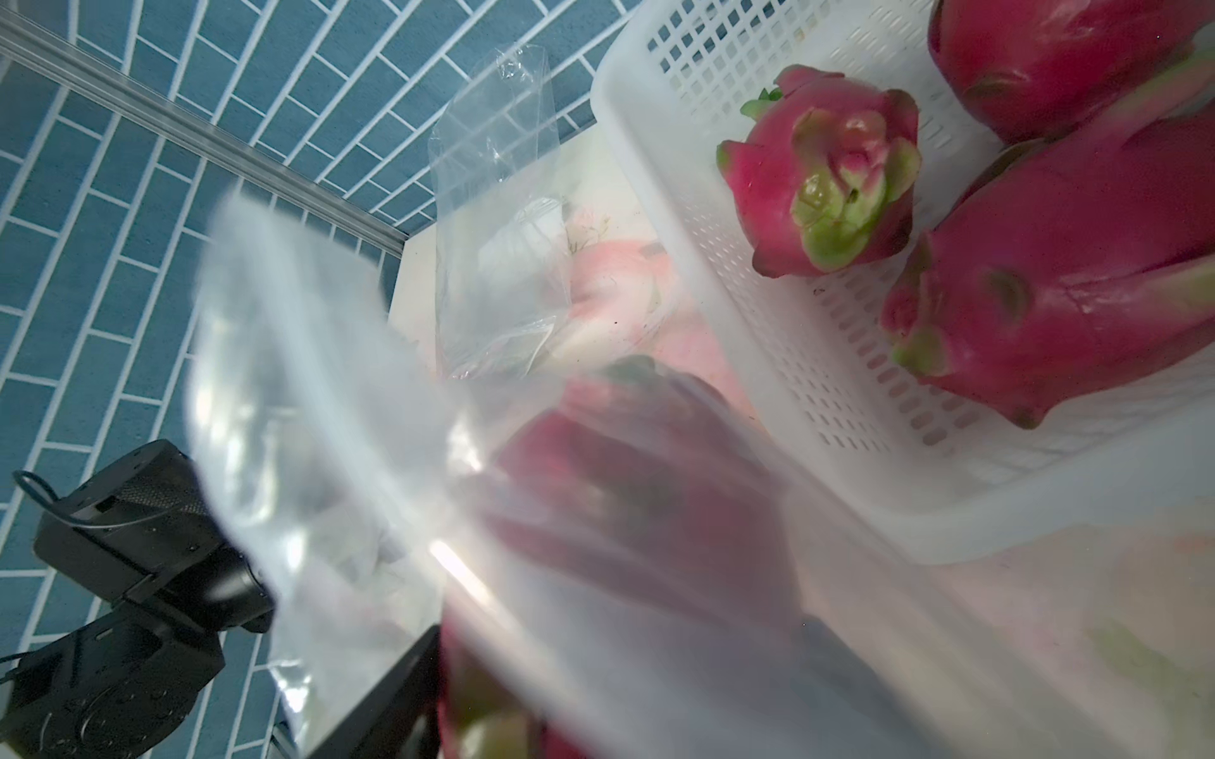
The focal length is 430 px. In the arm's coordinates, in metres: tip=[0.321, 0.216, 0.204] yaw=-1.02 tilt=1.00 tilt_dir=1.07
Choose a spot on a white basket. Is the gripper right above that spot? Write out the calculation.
White basket: pixel (1044, 475)
Where the gripper would land: (829, 595)
Error right in the picture ~ 0.088 m
Error up in the picture ~ 0.038 m
Picture right, in the arm's axes = (cos(yaw), sin(yaw)) = (cos(-1.02), sin(-1.02)) = (0.523, -0.852)
Picture up, in the arm's axes = (-sin(yaw), cos(yaw)) = (0.852, 0.523)
Move = error right * picture right + error up * picture up = 0.088 * (0.523, -0.852) + 0.038 * (0.852, 0.523) = (0.078, -0.055) m
Target = tip + move = (0.321, 0.216) + (0.078, -0.055) = (0.399, 0.161) m
Length of the move = sqrt(0.078**2 + (-0.055)**2) = 0.095 m
Lined up (within 0.02 m)? 0.095 >= 0.02, so no
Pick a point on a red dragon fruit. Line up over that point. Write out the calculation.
Red dragon fruit: pixel (1052, 296)
Where the gripper would land: (829, 595)
Error right in the picture ~ 0.105 m
Error up in the picture ~ 0.094 m
Picture right, in the arm's axes = (cos(yaw), sin(yaw)) = (cos(-1.02), sin(-1.02)) = (0.523, -0.852)
Picture up, in the arm's axes = (-sin(yaw), cos(yaw)) = (0.852, 0.523)
Move = error right * picture right + error up * picture up = 0.105 * (0.523, -0.852) + 0.094 * (0.852, 0.523) = (0.135, -0.040) m
Target = tip + move = (0.321, 0.216) + (0.135, -0.040) = (0.456, 0.176) m
Length of the move = sqrt(0.135**2 + (-0.040)**2) = 0.141 m
Lined up to begin with (within 0.02 m)? 0.141 >= 0.02, so no
